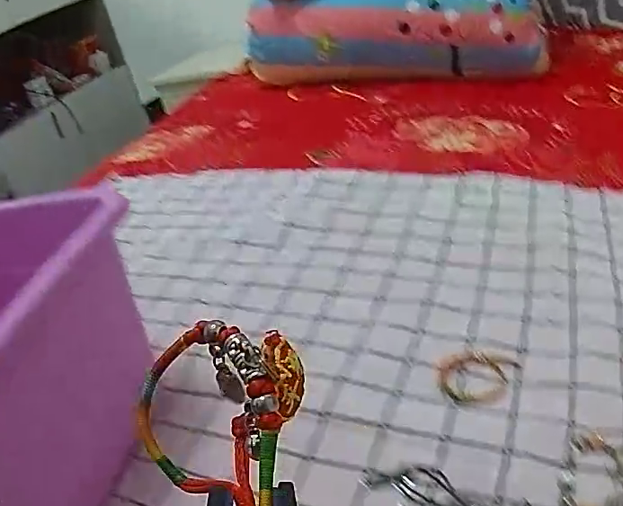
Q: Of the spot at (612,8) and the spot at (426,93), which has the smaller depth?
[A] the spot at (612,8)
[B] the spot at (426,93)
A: [B] the spot at (426,93)
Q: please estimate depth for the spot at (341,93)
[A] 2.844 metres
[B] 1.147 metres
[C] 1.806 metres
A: [B] 1.147 metres
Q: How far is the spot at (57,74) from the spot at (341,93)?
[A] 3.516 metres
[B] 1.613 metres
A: [B] 1.613 metres
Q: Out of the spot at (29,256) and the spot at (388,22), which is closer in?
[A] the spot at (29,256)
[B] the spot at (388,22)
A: [A] the spot at (29,256)
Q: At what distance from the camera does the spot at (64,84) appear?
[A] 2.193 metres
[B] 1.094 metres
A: [A] 2.193 metres
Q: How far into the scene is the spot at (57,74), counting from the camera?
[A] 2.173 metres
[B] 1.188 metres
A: [A] 2.173 metres
